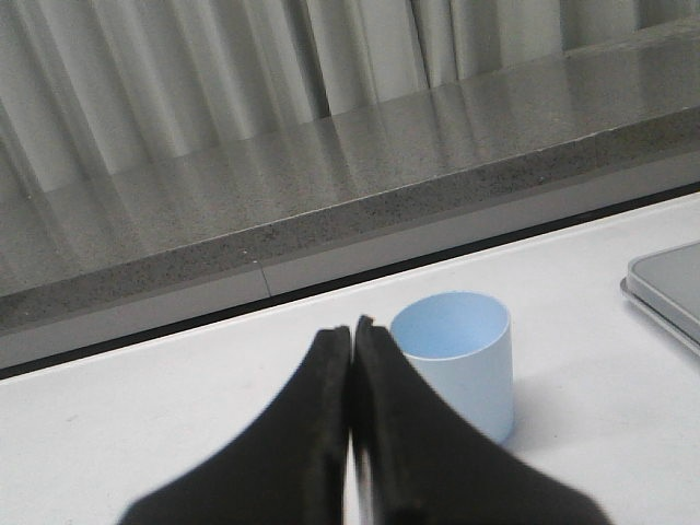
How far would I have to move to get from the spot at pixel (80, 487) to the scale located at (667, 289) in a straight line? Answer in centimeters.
45.3 cm
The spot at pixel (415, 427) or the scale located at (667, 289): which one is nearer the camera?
The spot at pixel (415, 427)
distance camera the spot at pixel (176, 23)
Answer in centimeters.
109.6 cm
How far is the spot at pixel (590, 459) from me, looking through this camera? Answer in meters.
0.317 m
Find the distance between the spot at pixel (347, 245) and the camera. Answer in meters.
0.584 m
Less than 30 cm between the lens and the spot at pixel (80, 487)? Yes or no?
No
